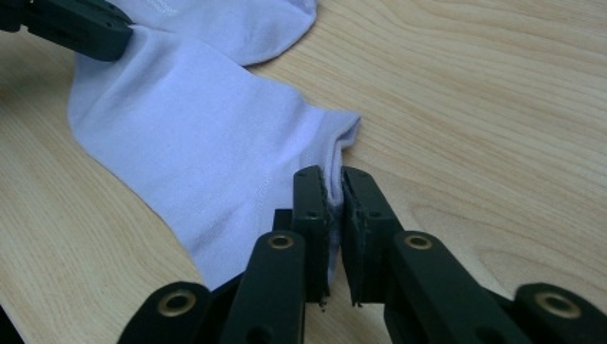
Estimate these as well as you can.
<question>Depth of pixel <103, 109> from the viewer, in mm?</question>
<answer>158 millimeters, roughly.</answer>
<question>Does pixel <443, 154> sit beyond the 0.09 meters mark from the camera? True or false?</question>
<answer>True.</answer>
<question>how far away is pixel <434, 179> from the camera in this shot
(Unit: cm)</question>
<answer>Close to 12.8 centimeters.</answer>
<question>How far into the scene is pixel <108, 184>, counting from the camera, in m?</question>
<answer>The camera is 0.143 meters from pixel <108, 184>.</answer>
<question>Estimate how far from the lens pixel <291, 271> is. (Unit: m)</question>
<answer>The camera is 0.060 meters from pixel <291, 271>.</answer>
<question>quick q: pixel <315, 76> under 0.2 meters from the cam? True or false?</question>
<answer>True.</answer>
